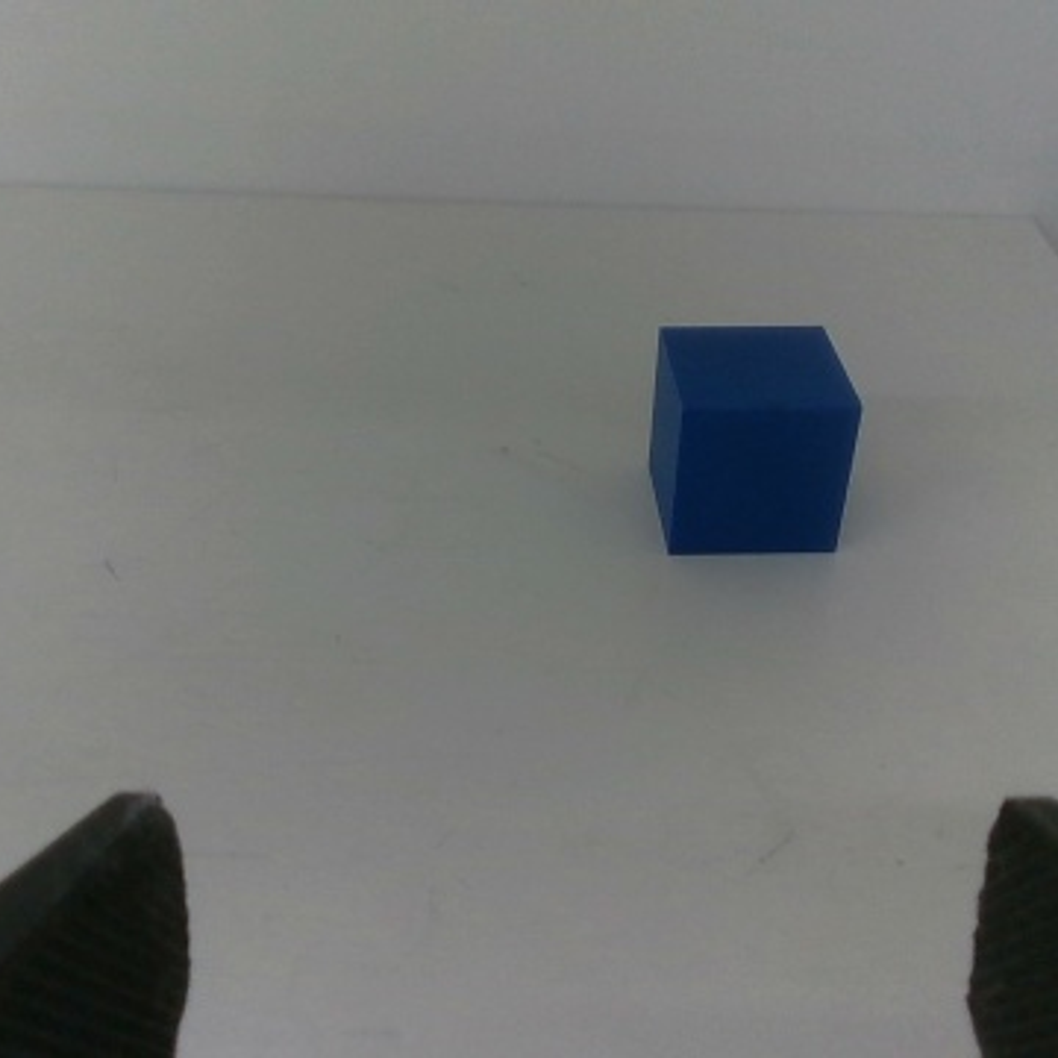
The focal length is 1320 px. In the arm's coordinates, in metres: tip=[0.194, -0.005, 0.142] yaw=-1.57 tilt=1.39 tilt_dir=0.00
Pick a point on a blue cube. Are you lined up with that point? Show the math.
Blue cube: pixel (756, 442)
Going straight down, the gripper lands: below the picture
Error right in the picture ~ 0.062 m
Error up in the picture ~ 0.253 m
Picture right, in the arm's axes = (cos(yaw), sin(yaw)) = (cos(-1.57), sin(-1.57)) = (0.001, -1.000)
Picture up, in the arm's axes = (-sin(yaw), cos(yaw)) = (1.000, 0.001)
Move = error right * picture right + error up * picture up = 0.062 * (0.001, -1.000) + 0.253 * (1.000, 0.001) = (0.253, -0.062) m
New position = tip + move = (0.194, -0.005) + (0.253, -0.062) = (0.447, -0.067) m
Length of the move = sqrt(0.253**2 + (-0.062)**2) = 0.260 m
Lined up (within 0.02 m)? 0.260 >= 0.02, so no
